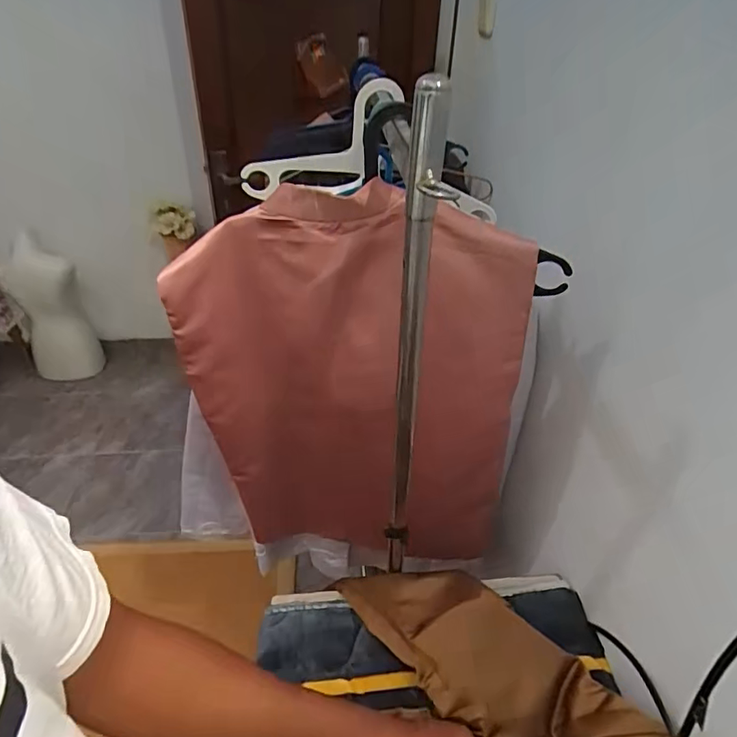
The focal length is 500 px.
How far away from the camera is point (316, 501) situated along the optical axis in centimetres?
82.9

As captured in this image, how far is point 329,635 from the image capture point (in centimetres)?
60.8

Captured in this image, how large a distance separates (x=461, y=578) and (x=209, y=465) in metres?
0.478

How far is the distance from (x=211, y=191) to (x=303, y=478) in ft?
6.364

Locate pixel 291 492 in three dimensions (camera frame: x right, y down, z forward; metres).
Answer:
(-0.127, 0.206, 0.821)

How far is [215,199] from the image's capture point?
2.297m

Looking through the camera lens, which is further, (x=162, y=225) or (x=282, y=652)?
(x=162, y=225)

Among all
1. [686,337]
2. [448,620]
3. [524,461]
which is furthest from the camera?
[524,461]

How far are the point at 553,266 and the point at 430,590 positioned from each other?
16.42 inches

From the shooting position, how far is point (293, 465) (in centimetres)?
77.0

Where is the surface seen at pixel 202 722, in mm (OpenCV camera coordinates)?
(-129, 276, 386)

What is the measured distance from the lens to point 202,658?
39.9 centimetres

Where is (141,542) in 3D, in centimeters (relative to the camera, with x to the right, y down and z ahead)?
(-81.9, 62.7, 178.5)

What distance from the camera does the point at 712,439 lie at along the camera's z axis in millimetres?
764

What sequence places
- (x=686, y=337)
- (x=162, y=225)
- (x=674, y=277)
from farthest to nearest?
(x=162, y=225)
(x=686, y=337)
(x=674, y=277)

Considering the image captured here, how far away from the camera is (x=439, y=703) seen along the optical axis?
1.654ft

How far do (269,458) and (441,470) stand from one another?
264mm

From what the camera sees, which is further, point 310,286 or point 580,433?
point 580,433

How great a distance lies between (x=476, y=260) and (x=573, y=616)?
1.525 feet

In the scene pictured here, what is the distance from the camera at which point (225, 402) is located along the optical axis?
68.7 centimetres

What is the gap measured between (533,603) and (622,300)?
41.0cm

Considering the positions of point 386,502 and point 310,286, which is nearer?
point 310,286

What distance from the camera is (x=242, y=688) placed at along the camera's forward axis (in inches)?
15.80
